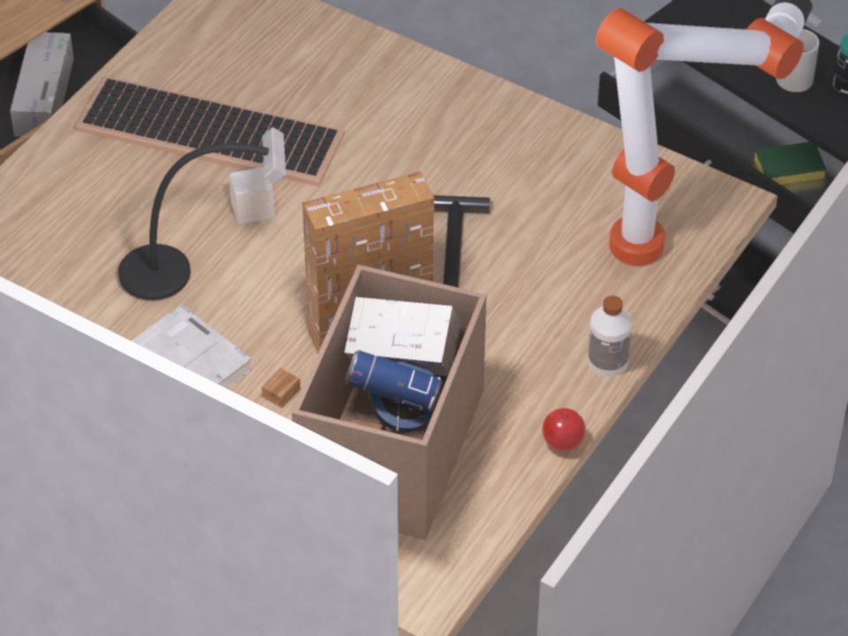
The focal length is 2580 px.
farther of the can at [393, 381] and pixel [185, 103]	Pixel [185, 103]
the block at [281, 388] distance to camera	3.93 m
Euclidean the block at [281, 388]–the can at [393, 381]	0.28 m
estimated depth of the box at [366, 239]	3.84 m
pixel [104, 626] observed depth	3.87 m
camera range to pixel [614, 206]	4.23 m
depth to pixel [123, 102]	4.36 m
range the box at [366, 239] to pixel [193, 368]	0.35 m
